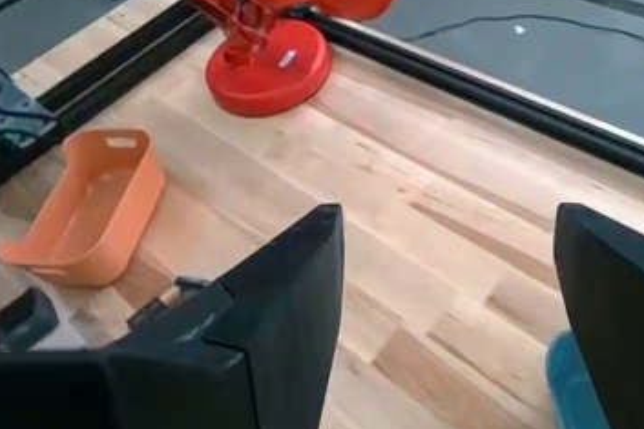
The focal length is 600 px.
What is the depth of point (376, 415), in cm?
43.4
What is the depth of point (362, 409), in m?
0.438
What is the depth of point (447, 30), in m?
2.122
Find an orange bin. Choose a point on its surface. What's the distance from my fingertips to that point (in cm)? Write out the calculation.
Where the fingertips would meet: at (457, 229), depth ≈ 10.9 cm
Orange bin: at (84, 265), depth ≈ 51.6 cm
Forward = object depth - fingertip depth = 51.6 - 10.9 = 40.7 cm
Right of the fingertips ≈ -28.6 cm
Down from the fingertips ≈ 10.2 cm
Total distance = sqrt(forward^2 + right^2 + down^2) = sqrt(40.7^2 + (-28.6)^2 + 10.2^2) = 50.8 cm
